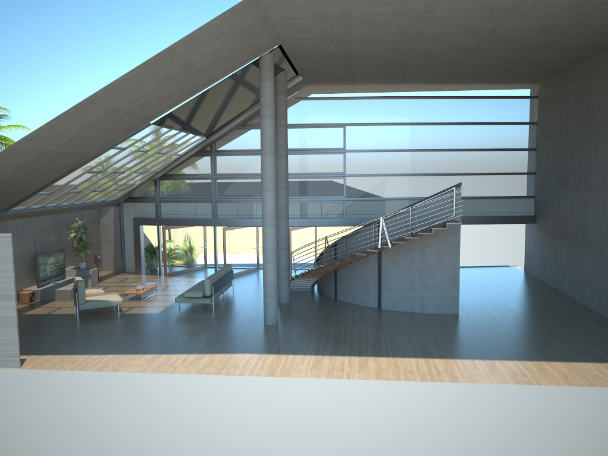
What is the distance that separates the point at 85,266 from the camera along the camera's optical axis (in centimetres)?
1902

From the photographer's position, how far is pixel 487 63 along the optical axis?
51.4ft

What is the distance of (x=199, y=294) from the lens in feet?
49.4

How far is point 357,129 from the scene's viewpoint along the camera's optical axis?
19.4 m

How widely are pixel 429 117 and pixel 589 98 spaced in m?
5.61

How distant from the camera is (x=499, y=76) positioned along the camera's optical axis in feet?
58.4

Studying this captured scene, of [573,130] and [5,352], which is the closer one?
[5,352]

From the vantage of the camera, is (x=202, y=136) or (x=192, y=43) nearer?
(x=192, y=43)

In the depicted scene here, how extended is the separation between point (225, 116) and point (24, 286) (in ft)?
27.7

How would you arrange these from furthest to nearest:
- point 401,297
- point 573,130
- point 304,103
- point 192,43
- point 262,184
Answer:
point 304,103, point 573,130, point 401,297, point 262,184, point 192,43

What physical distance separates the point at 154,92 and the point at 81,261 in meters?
10.9

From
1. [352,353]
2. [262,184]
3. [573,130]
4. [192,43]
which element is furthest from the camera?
[573,130]

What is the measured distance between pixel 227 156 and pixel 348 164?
458cm

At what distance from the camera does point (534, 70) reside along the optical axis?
54.9 feet

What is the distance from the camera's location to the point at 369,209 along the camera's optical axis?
64.5 feet

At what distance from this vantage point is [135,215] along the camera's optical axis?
21172 millimetres

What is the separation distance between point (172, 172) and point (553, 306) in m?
14.1

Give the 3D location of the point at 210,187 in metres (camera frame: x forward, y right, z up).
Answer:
(20.19, -3.59, 1.56)

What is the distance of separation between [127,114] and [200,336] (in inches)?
217

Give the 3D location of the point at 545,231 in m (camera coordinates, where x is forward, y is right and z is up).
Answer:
(18.71, 8.60, -0.12)

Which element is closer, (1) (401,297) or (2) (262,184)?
(2) (262,184)

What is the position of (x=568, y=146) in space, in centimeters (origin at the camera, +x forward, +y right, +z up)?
(1669, 839, 257)

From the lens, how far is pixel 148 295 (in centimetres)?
1731
